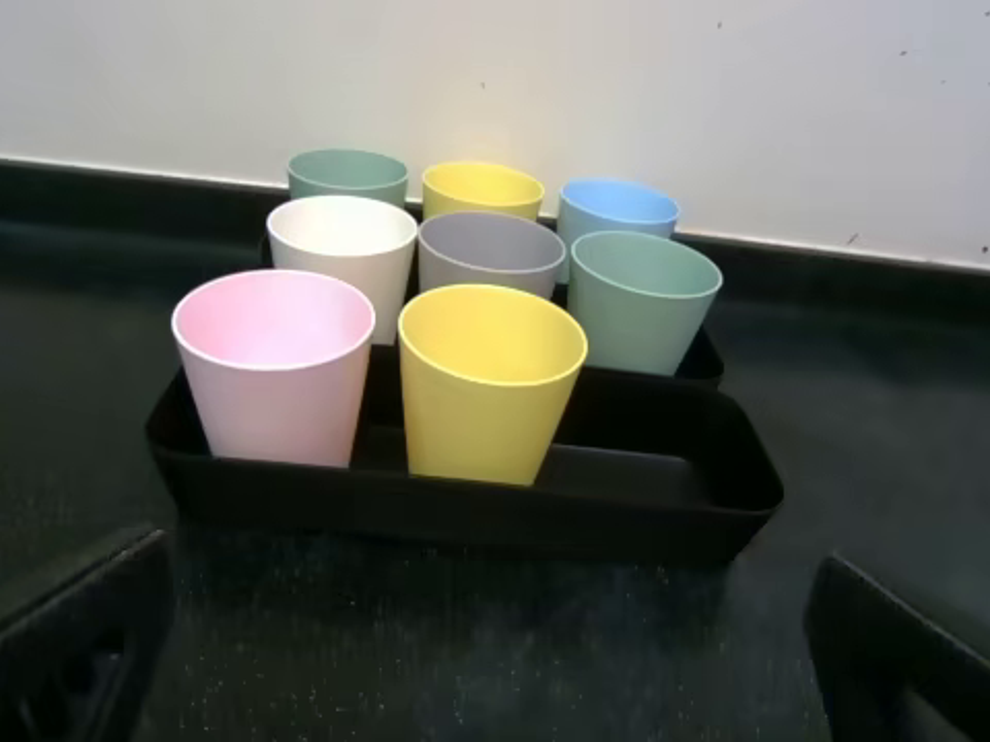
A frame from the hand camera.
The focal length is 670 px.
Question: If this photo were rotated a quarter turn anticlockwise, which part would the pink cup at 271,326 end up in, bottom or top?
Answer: Bottom

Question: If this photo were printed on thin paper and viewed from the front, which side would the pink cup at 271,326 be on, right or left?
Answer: Left

